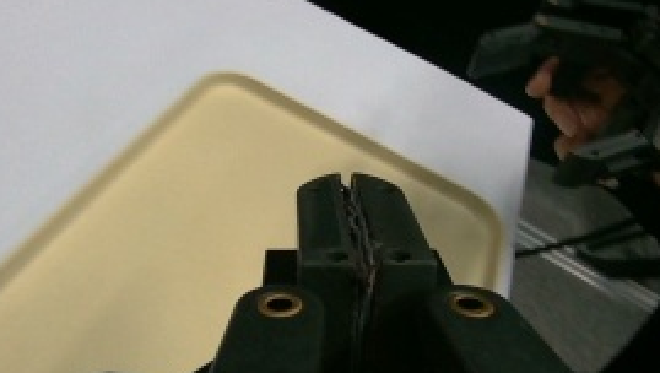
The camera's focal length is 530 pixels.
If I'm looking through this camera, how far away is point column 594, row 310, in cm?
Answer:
The camera is 136.9 centimetres from point column 594, row 310.
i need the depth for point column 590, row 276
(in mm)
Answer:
Its depth is about 1457 millimetres.
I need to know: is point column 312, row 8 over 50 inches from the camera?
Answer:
no
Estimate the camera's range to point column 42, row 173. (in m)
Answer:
0.322 metres, roughly.
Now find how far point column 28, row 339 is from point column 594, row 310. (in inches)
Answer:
My estimate is 55.2 inches.
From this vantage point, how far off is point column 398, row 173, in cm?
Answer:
Roughly 43.8 centimetres.
